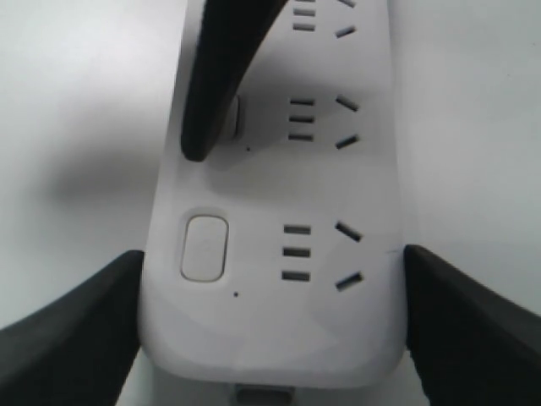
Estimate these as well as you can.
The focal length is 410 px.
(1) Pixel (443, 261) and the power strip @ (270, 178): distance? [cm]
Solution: 5.0
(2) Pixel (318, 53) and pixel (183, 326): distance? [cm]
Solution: 9.3
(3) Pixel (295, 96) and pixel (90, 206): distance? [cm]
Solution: 8.0
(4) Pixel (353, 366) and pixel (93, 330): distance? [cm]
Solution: 6.0
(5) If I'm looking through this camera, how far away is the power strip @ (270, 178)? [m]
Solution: 0.119
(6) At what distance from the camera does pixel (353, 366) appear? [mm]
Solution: 102
